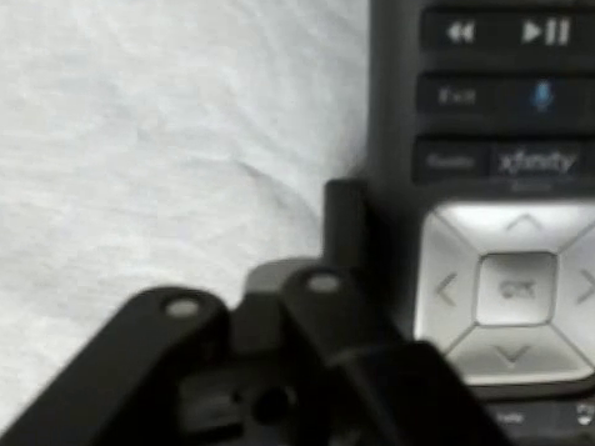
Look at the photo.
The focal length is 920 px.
Pixel x=63, y=85 is at a depth of 0.159 metres.
From where the picture was taken, pixel x=283, y=20 is about 0.157 metres away.
The z-distance from the camera to pixel x=41, y=347 is 0.176 metres.
The camera sees pixel x=220, y=439 at a depth of 0.121 metres.
Of pixel x=34, y=150 and pixel x=386, y=359, the one nearer the lens is pixel x=386, y=359.
The scene depth at pixel x=508, y=136 is 0.146 metres.
